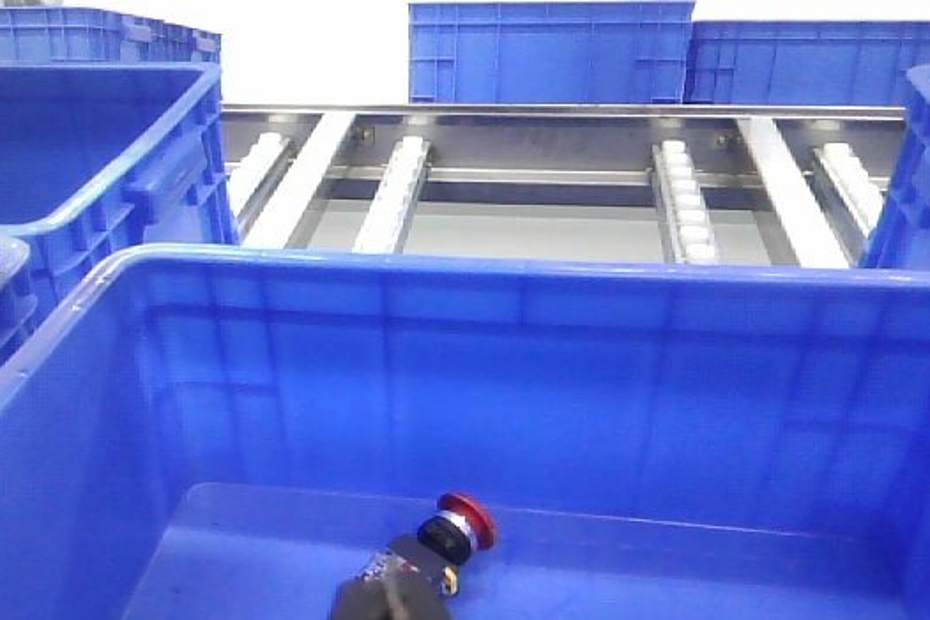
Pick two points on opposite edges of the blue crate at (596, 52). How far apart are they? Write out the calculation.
Actual size ≈ 42.0 cm
Edges: (411, 51), (686, 51)
Size in pixels = 686 − 411 = 275 px
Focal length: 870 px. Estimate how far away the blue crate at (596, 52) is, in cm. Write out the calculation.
Distance = focal length × actual size ÷ size in pixels = 870 × 42.0 ÷ 275 = 132.9 cm
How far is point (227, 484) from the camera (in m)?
0.541
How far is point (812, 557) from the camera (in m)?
0.475
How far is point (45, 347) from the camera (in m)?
0.386
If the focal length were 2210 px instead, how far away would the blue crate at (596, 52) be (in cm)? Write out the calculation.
Distance = focal length × actual size ÷ size in pixels = 2210 × 42.0 ÷ 275 = 337.5 cm
